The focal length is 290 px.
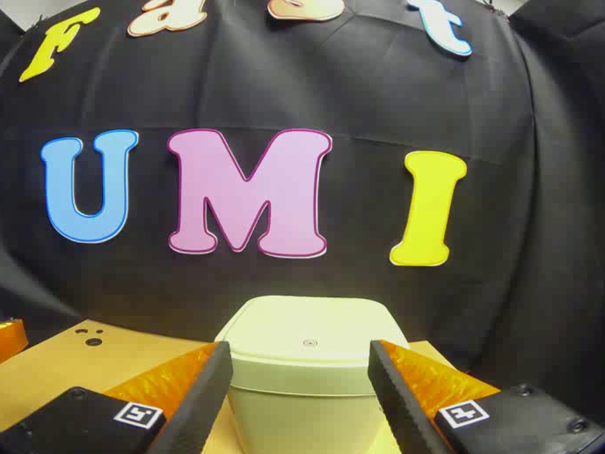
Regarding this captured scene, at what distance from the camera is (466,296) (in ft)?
2.14

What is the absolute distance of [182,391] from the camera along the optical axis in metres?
0.08

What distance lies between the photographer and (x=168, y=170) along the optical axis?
0.56 m

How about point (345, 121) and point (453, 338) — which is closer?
point (345, 121)

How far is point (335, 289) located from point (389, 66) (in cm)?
60.8

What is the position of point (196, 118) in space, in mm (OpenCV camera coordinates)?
(-229, -267, 538)

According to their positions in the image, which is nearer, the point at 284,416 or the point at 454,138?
the point at 284,416

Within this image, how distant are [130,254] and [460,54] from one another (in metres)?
1.04

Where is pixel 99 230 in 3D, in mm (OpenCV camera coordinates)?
(-503, 9, 568)

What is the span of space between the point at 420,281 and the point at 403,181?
27.9 cm

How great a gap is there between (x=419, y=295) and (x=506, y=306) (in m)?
0.32

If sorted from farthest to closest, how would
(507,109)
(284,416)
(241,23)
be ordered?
(507,109) → (241,23) → (284,416)

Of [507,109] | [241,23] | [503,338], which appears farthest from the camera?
[503,338]

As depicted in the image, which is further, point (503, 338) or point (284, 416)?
point (503, 338)

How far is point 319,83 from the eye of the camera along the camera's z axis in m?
0.54

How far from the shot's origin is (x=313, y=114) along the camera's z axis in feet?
1.79

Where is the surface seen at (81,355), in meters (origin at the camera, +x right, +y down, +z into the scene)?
(-0.611, 0.403, 0.516)

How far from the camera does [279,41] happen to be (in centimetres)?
51.5

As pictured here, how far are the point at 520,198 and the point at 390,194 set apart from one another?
39.8cm

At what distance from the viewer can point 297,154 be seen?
55.8 cm

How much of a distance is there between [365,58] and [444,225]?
479 millimetres

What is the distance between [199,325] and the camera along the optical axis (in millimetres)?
671

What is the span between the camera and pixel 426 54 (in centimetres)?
52.5
